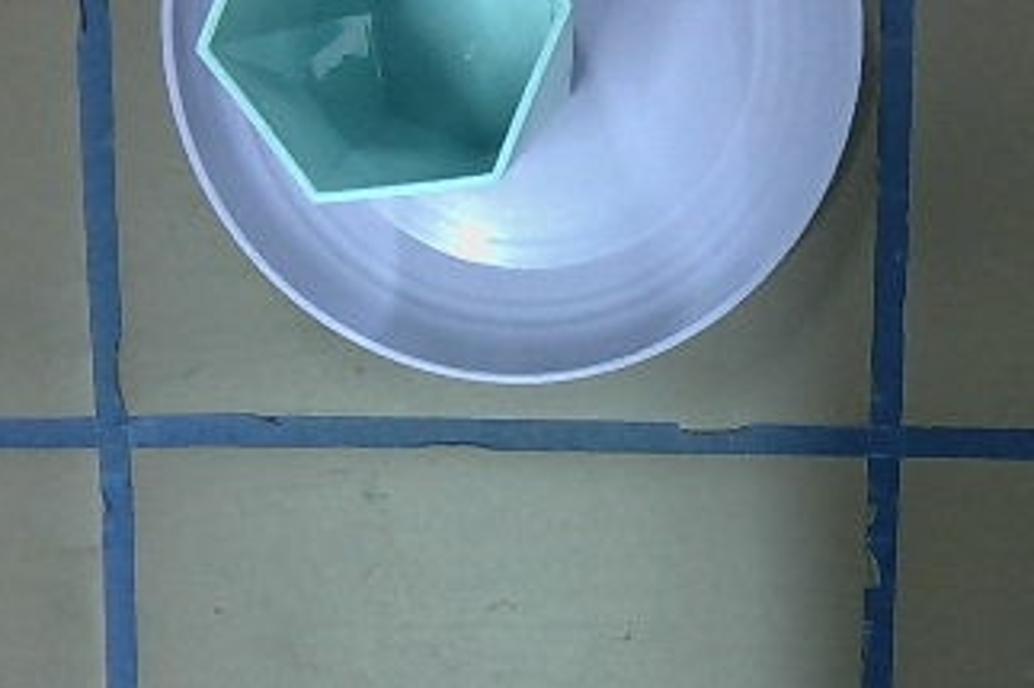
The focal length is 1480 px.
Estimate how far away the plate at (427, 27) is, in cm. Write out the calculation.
Real size ~ 20.5 cm
Edge pixels: (164, 27), (862, 27)
Apparent size = 862 - 164 = 698 px
Distance from the camera = focal length * real size / apparent size = 1480 * 20.5 / 698 = 43.5 cm
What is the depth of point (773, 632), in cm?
47.2
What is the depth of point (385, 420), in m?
0.47
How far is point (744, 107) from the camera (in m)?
0.45
